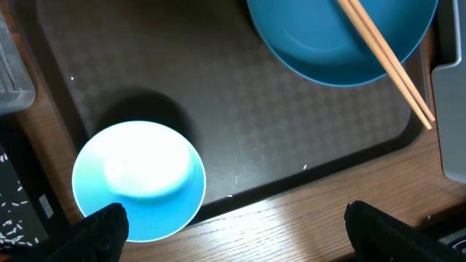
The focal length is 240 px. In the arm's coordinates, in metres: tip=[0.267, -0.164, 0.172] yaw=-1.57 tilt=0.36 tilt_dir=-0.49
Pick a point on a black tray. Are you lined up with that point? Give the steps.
Black tray: at (173, 54)
Spot straight below the gripper: (206, 139)
Error right in the image ≈ -0.035 m
Error up in the image ≈ 0.091 m
Image right, in the arm's axes = (cos(yaw), sin(yaw)) = (cos(-1.57), sin(-1.57)) = (0.001, -1.000)
Image up, in the arm's axes = (-sin(yaw), cos(yaw)) = (1.000, 0.001)
Move = error right × image right + error up × image up = -0.035 × (0.001, -1.000) + 0.091 × (1.000, 0.001) = (0.091, 0.035) m
New position = tip + move = (0.267, -0.164) + (0.091, 0.035) = (0.358, -0.129) m
Distance to move = √(0.091² + 0.035²) = 0.097 m
Lined up (within 0.02 m)? 0.097 ≥ 0.02, so no
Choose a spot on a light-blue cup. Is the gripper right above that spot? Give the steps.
Light-blue cup: at (138, 169)
Spot straight below the gripper: (206, 139)
Error right in the image ≈ -0.074 m
Error up in the image ≈ -0.033 m
Image right, in the arm's axes = (cos(yaw), sin(yaw)) = (cos(-1.57), sin(-1.57)) = (0.001, -1.000)
Image up, in the arm's axes = (-sin(yaw), cos(yaw)) = (1.000, 0.001)
Move = error right × image right + error up × image up = -0.074 × (0.001, -1.000) + (-0.033) × (1.000, 0.001) = (-0.033, 0.074) m
New position = tip + move = (0.267, -0.164) + (-0.033, 0.074) = (0.234, -0.090) m
Distance to move = √((-0.033)² + 0.074²) = 0.081 m
Lined up (within 0.02 m)? 0.081 ≥ 0.02, so no
